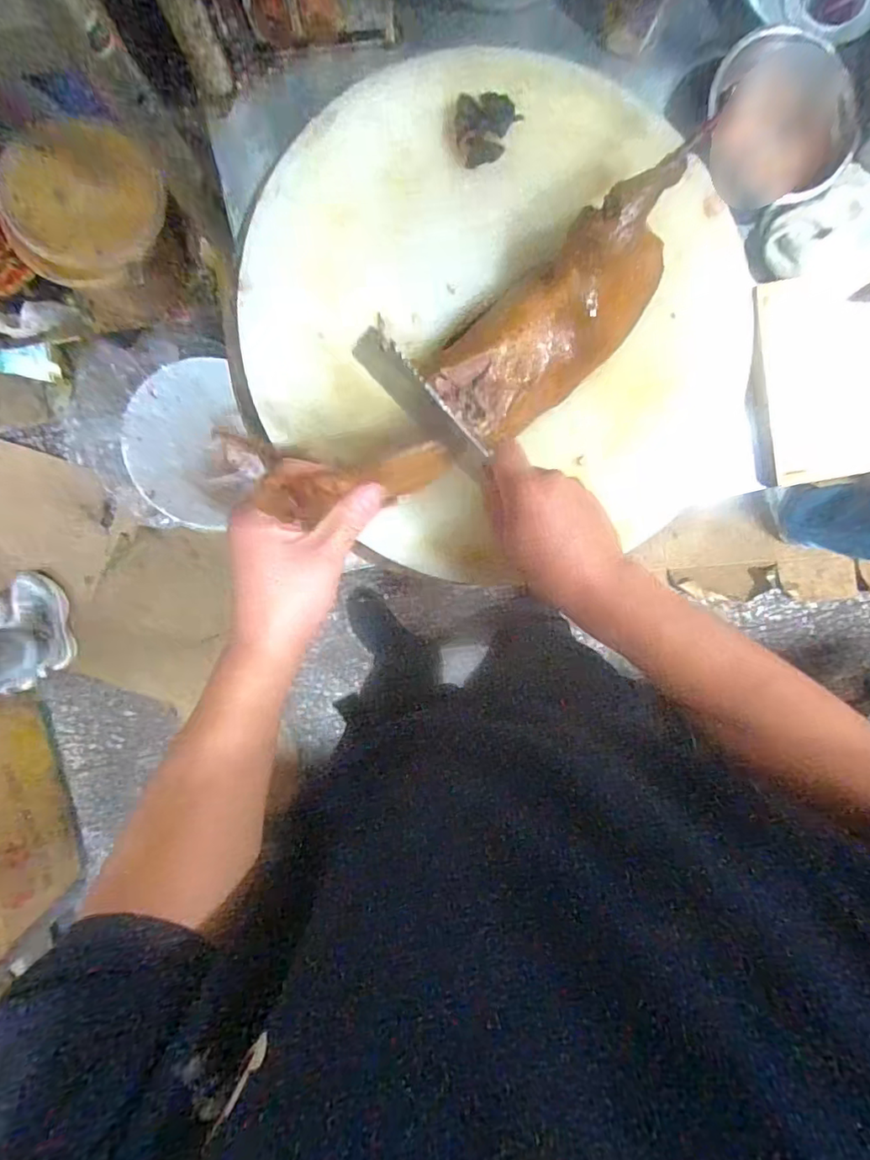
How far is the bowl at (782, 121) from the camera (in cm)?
62.9
